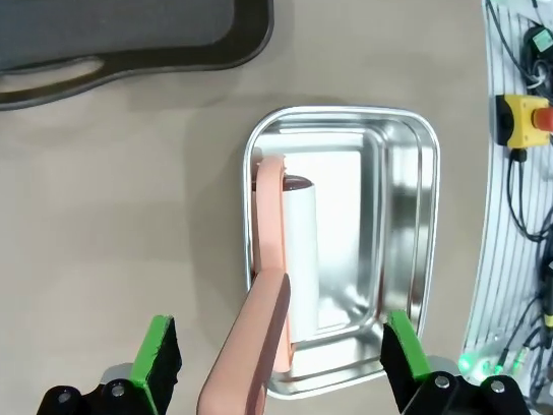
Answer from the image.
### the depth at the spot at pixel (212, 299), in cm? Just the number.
25.5

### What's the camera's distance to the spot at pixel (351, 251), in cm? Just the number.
28.0

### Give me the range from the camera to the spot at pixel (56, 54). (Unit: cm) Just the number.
19.1

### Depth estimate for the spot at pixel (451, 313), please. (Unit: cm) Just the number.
33.4

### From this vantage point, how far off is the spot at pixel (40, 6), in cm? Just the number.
18.0

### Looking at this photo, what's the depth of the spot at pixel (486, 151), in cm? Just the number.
30.7

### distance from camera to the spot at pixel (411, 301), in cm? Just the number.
25.3

